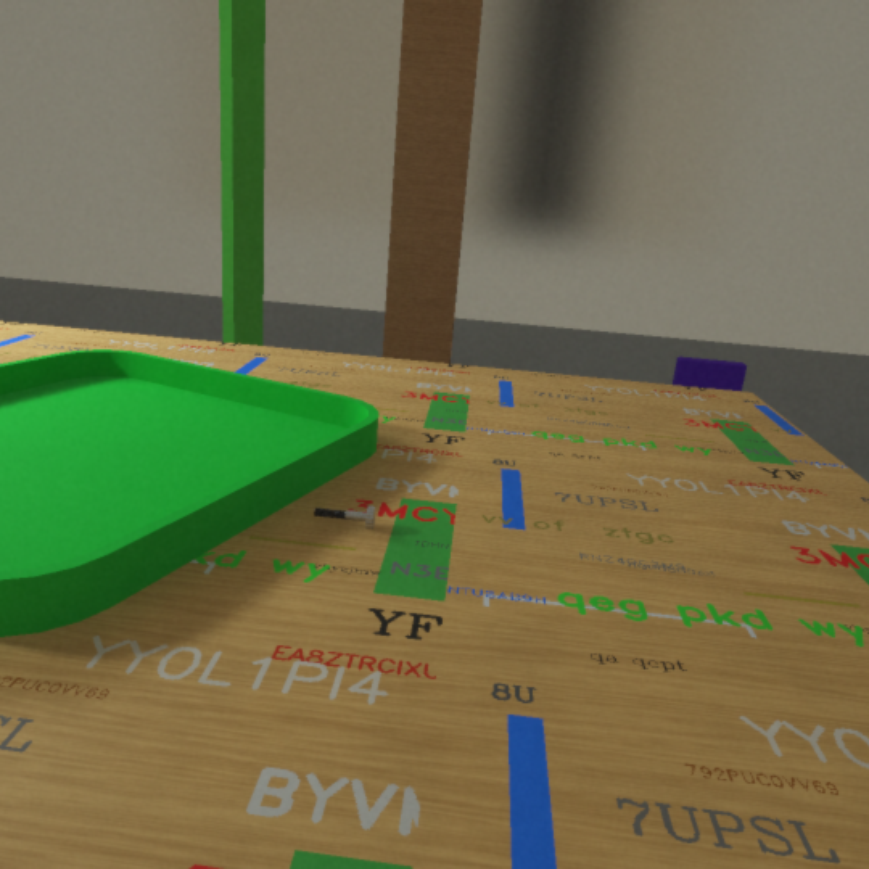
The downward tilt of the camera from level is 18°.
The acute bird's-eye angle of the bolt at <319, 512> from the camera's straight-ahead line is 88°.
